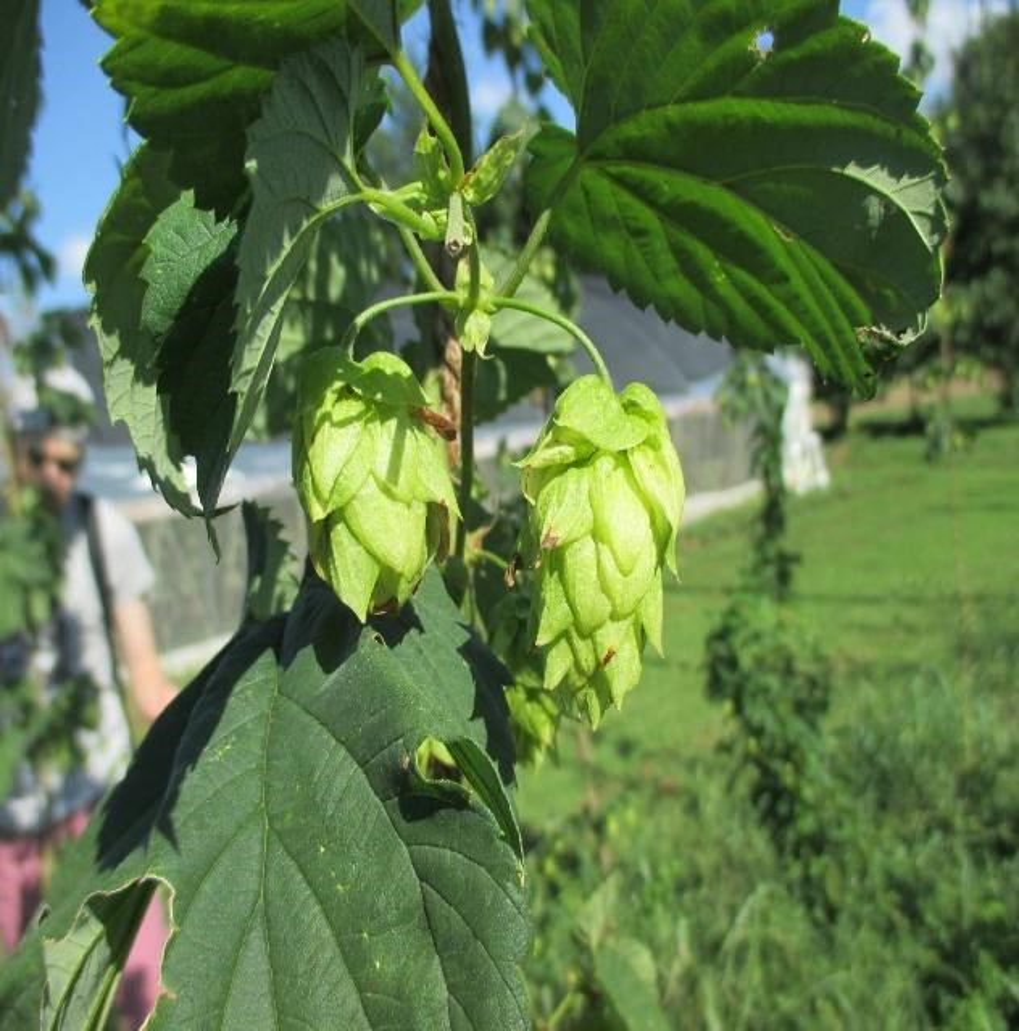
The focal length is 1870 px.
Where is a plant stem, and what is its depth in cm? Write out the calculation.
Pixel: (465, 444)
Endpoints: (461, 557), (474, 247)
Size in the image = √((474 − 461)² + (557 − 247)²) = 310 px
Actual size ≈ 5.4 cm
Depth = focal length × actual size ÷ size in the image = 1870 × 5.4 ÷ 310 = 32.6 cm
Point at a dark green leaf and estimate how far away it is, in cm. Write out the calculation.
Pixel: (292, 199)
Endpoints: (231, 447), (337, 41)
Size in the image = √((337 − 231)² + (447 − 41)²) = 420 px
Actual size ≈ 6.3 cm
Depth = focal length × actual size ÷ size in the image = 1870 × 6.3 ÷ 420 = 28.1 cm
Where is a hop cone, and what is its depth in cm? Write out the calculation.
Pixel: (600, 538)
Endpoints: (590, 718), (607, 386)
Size in the image = √((607 − 590)² + (718 − 386)²) = 332 px
Actual size ≈ 5.3 cm
Depth = focal length × actual size ÷ size in the image = 1870 × 5.3 ÷ 332 = 29.9 cm
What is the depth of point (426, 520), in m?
0.303
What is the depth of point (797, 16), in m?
0.302
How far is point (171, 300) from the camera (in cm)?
29.9
